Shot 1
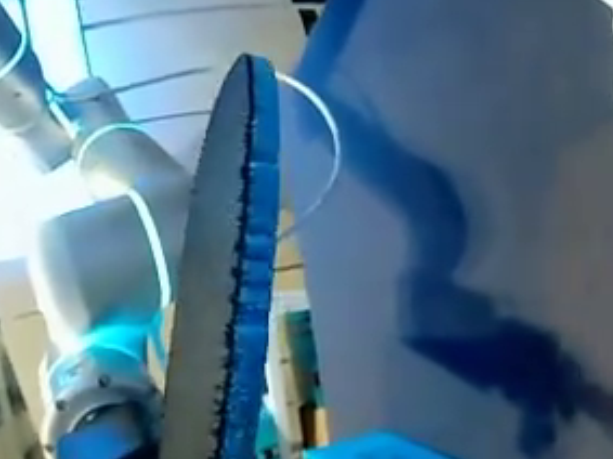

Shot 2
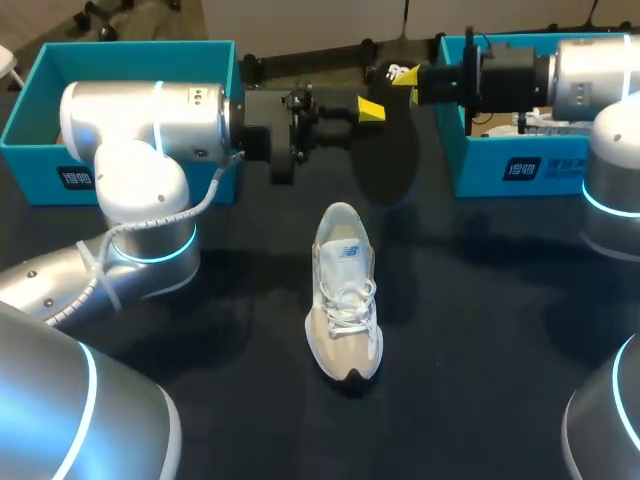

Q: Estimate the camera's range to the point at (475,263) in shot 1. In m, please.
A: 0.44m.
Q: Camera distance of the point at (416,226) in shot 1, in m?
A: 0.54m.
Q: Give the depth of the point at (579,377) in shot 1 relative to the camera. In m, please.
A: 0.31m.
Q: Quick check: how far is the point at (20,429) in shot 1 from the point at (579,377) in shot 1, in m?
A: 6.08m.
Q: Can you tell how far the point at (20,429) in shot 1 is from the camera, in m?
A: 4.49m.
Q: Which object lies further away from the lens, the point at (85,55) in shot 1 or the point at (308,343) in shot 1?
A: The point at (308,343) in shot 1.
